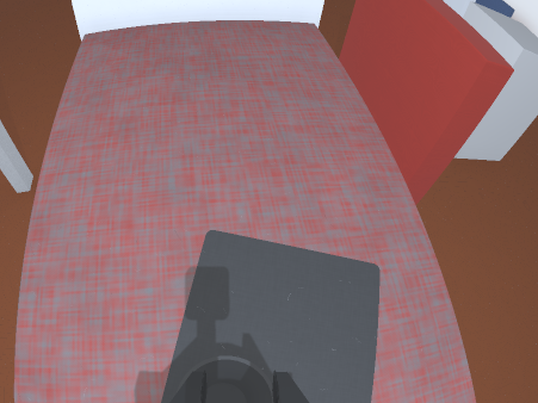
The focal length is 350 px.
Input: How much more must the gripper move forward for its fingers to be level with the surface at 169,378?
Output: 132 millimeters.
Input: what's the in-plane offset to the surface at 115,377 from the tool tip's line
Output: Left by 124 millimeters, down by 122 millimeters.
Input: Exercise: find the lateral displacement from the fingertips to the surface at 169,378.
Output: Left by 67 millimeters.
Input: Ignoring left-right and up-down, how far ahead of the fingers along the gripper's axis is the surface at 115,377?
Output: 128 millimeters.
